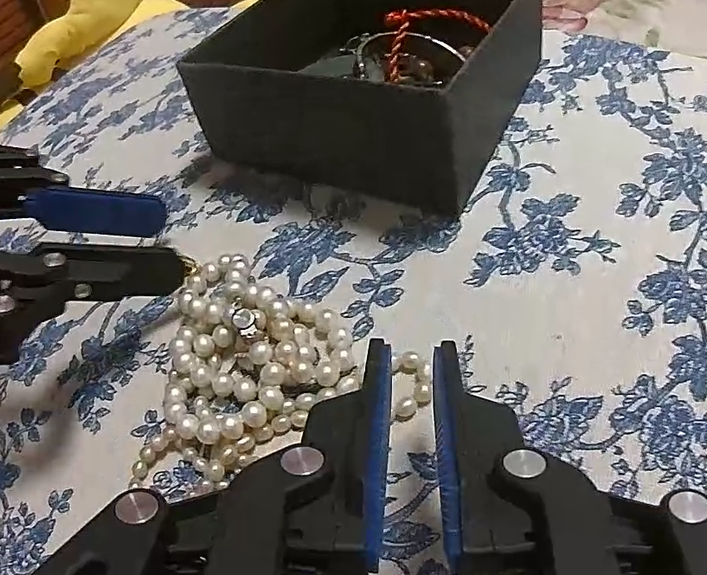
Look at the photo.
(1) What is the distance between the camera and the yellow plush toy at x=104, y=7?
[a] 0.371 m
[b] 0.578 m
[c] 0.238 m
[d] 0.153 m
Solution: b
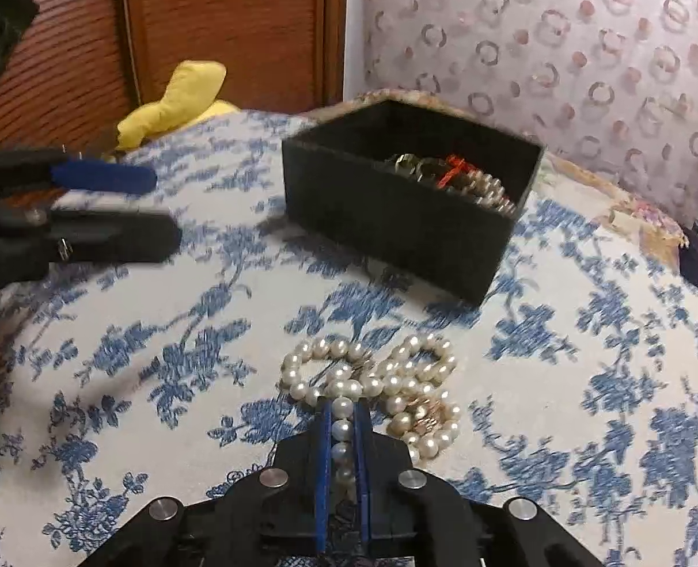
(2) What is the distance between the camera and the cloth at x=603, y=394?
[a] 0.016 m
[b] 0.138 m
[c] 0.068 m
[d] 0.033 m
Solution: b
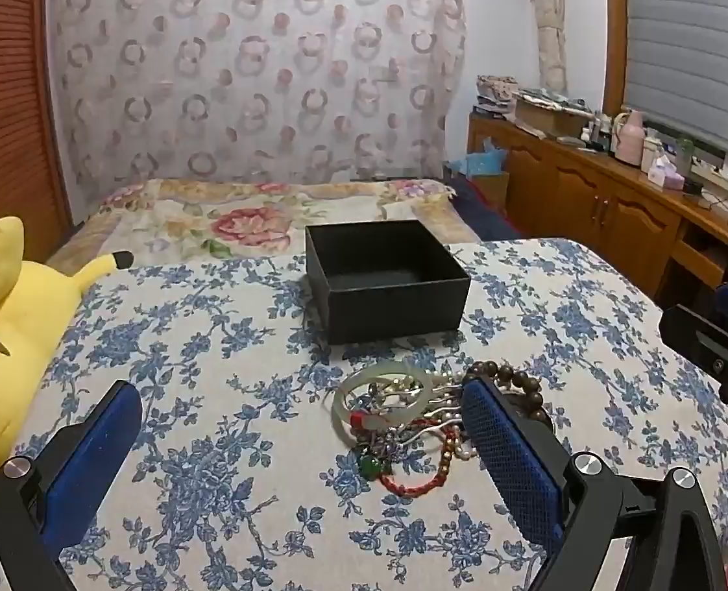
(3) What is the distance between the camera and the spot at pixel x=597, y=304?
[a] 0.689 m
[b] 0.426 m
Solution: b
